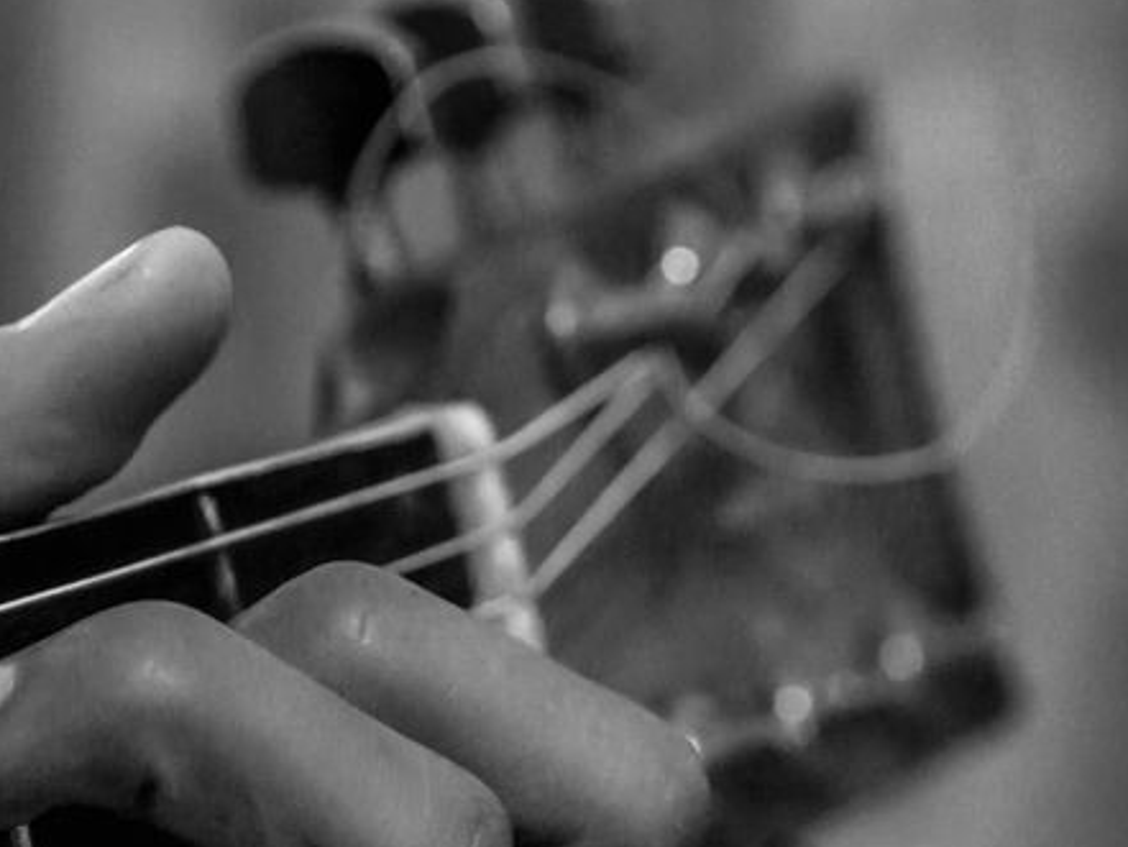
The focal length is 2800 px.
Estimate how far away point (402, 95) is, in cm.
28.8
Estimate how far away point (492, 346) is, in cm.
29.1
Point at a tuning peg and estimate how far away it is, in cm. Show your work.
Location: (331, 126)
Opposite edges: (297, 29), (379, 275)
Size in pixels = √((379 − 297)² + (275 − 29)²) = 259 px
Physical size ≈ 2.7 cm
Distance = focal length × physical size ÷ size in pixels = 2800 × 2.7 ÷ 259 = 29.2 cm
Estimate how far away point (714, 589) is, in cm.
30.0
